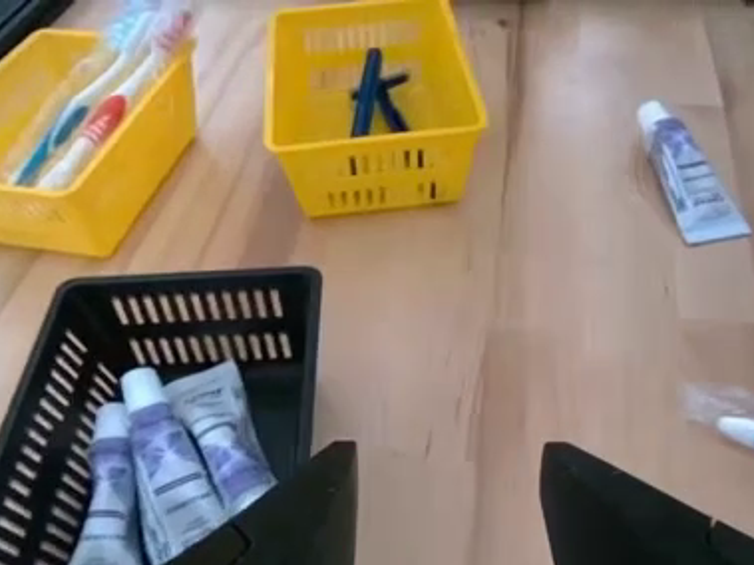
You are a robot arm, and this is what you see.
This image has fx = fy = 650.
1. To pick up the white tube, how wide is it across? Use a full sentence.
From the image, the width of the white tube is estimated at 31 mm.
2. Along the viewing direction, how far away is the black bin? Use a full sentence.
Relative to the camera, the black bin sits at a depth of 250 mm.
